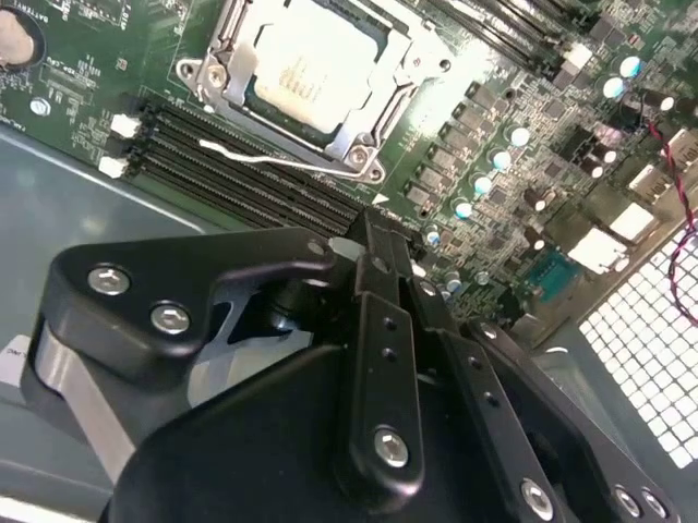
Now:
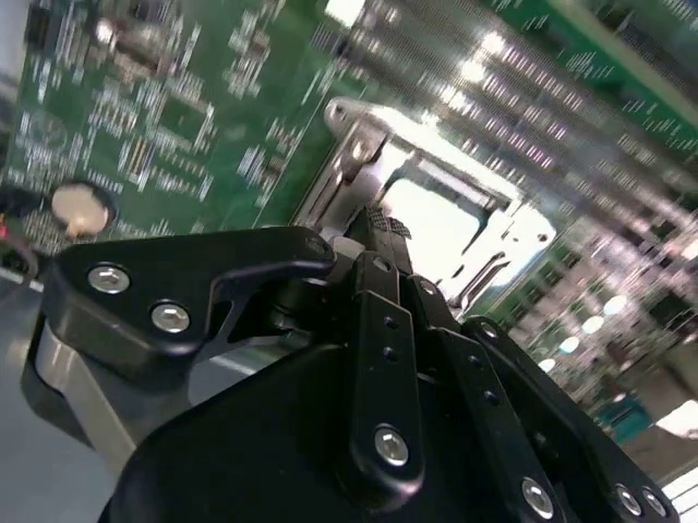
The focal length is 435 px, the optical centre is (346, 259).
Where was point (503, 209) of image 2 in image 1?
[402, 33]
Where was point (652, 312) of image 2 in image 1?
[563, 153]
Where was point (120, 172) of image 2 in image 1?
[43, 0]
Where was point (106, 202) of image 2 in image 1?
[30, 29]
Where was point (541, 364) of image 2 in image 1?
[458, 206]
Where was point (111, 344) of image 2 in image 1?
on the gripper
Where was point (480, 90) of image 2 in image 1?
out of view
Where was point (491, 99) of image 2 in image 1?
out of view
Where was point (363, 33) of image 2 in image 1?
out of view
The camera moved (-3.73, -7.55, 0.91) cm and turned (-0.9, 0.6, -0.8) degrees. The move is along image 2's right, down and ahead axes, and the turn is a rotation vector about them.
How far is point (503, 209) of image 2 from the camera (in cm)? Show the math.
In image 1: (402, 33)
Lens distortion: small
Without the rotation = (402, 33) rotated by (0.9, -0.6, 0.8) degrees = (401, 25)
Disparity in y = 25 - 209 = -184 px
Pixels from centre = 25 - 259 = -234 px
Depth = (focal length * move down - pixels from centre * move ahead) / disparity = (435 * (-7.55) - (-234) * 0.91) / (-184) = (-3284.25 - (-212.94)) / (-184) = -3071.31 / (-184) = 16.7 cm
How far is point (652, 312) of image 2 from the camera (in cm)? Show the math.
In image 1: (563, 153)
Lens distortion: small
Without the rotation = (563, 153) rotated by (0.9, -0.6, 0.8) degrees = (560, 149)
Disparity in y = 149 - 312 = -163 px
Pixels from centre = 149 - 259 = -110 px
Depth = (focal length * move down - pixels from centre * move ahead) / disparity = (435 * (-7.55) - (-110) * 0.91) / (-163) = (-3284.25 - (-100.1)) / (-163) = -3184.15 / (-163) = 19.5 cm
